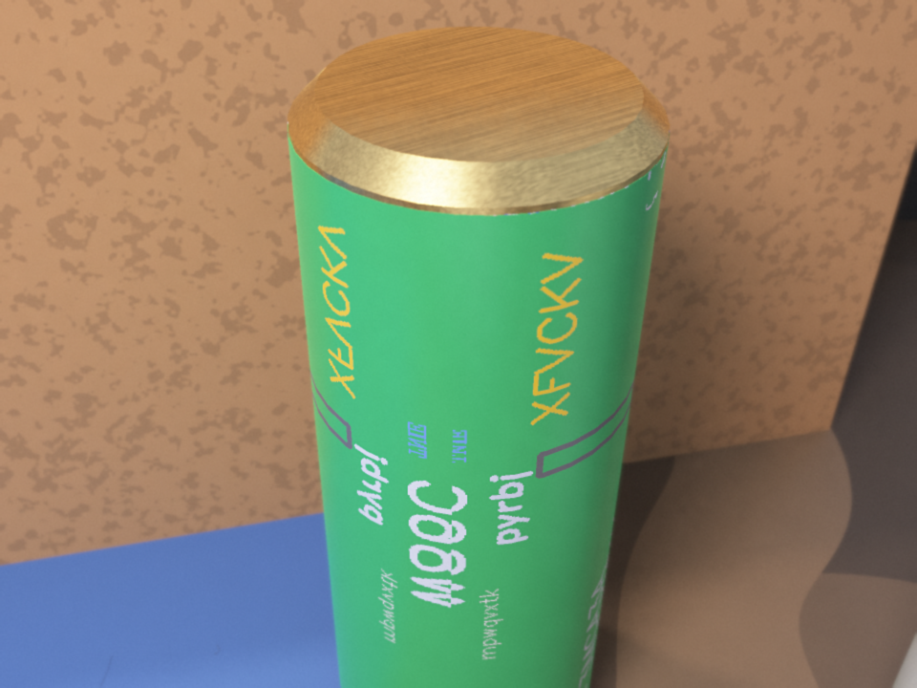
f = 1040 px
How far away does the can at pixel (473, 343) sit from the point where this was shot? Reply in plain English. The can at pixel (473, 343) sits about 13.7 centimeters away.
Answer this for the image: the point at (258, 326) closer to the camera than the point at (847, 294)? yes
What is the distance between the camera and the point at (746, 354)? Reply in plain English. The point at (746, 354) sits about 26.4 centimeters away.
how far between the can at pixel (473, 343) and the point at (852, 303)
Reply in plain English. Just about 15.8 centimeters.
Measured from the camera, is the point at (476, 432) farther than the point at (655, 427)? no
